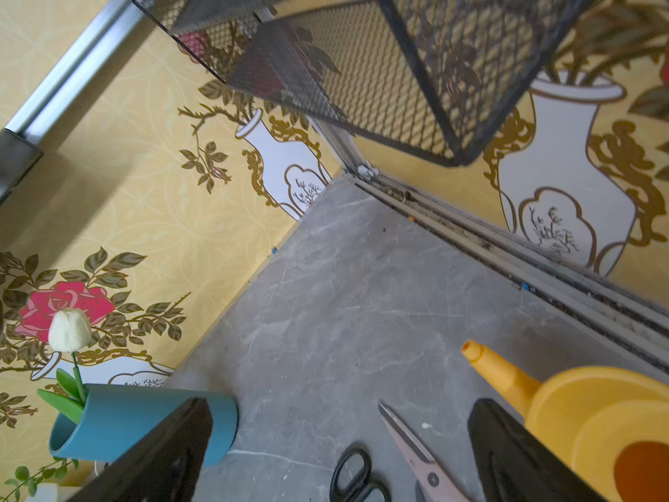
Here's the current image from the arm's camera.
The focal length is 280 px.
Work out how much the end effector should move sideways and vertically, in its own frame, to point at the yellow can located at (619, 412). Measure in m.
0.170 m to the right, 0.066 m down.
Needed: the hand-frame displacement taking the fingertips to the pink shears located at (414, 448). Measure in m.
0.092 m to the right, 0.236 m down, 0.129 m forward.
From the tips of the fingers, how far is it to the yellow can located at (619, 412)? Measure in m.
~0.188 m.
